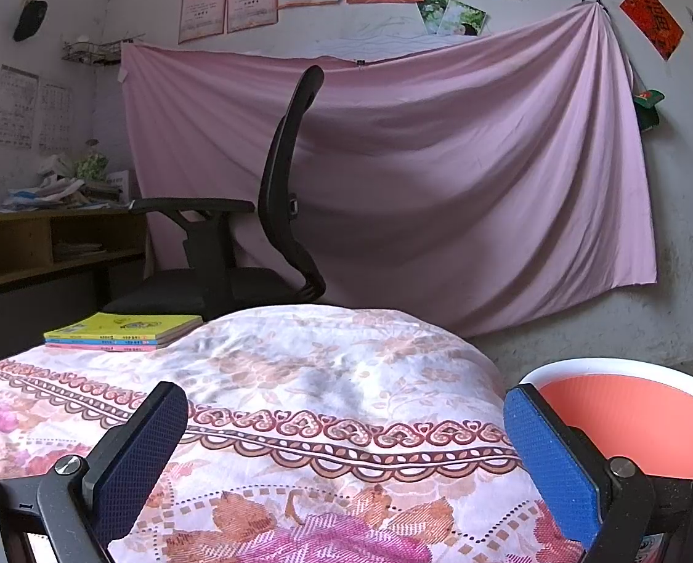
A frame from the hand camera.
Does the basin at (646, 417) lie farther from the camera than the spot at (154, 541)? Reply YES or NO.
YES

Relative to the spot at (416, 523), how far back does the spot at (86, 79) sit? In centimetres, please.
96

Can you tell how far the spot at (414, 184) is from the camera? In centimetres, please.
114

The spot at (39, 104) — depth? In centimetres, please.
90

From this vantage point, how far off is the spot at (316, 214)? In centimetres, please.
115

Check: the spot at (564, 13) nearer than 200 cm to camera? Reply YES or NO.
YES

